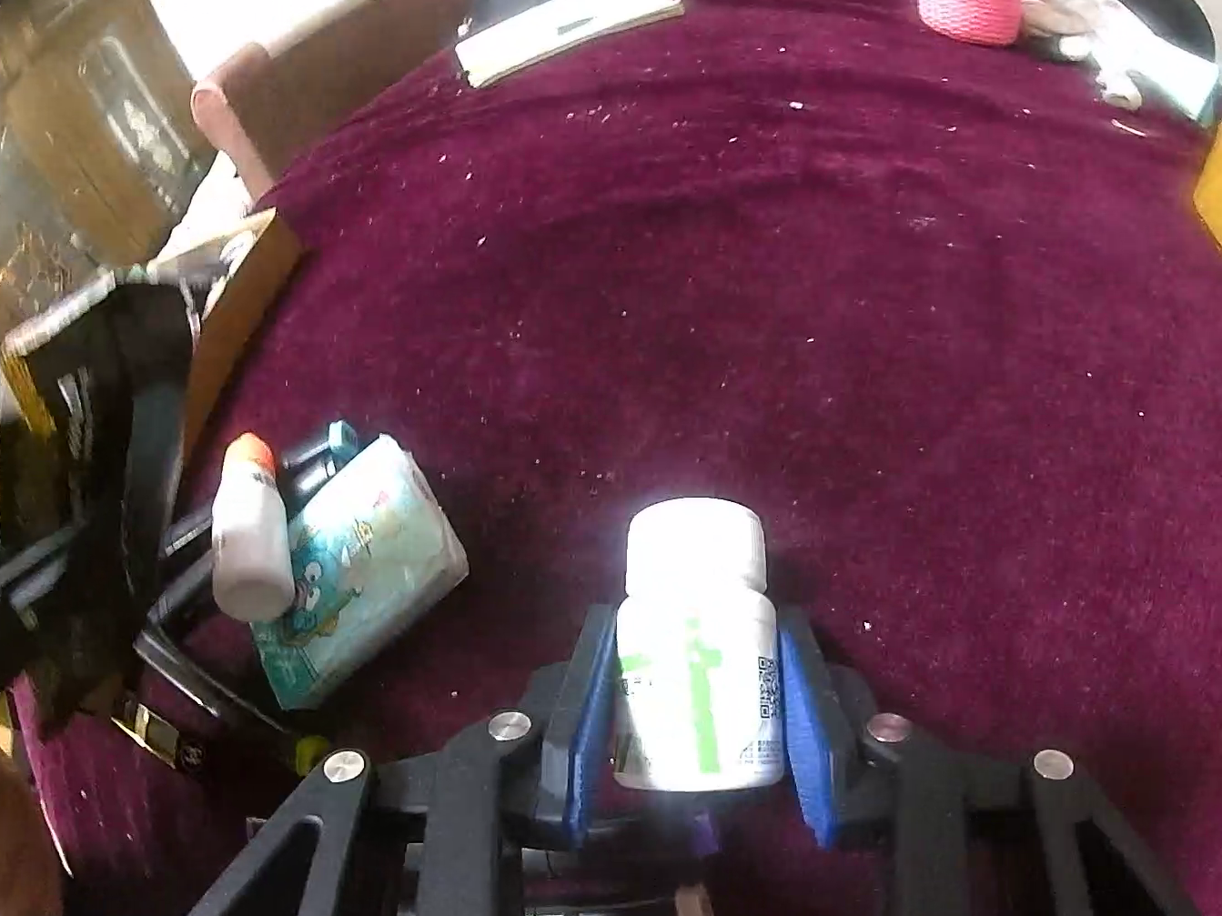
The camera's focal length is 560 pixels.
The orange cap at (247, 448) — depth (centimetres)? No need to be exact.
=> 15 cm
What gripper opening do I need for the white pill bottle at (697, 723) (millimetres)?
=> 31 mm
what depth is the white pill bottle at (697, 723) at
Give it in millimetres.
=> 92 mm
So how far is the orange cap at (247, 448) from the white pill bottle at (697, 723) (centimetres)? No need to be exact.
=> 17 cm
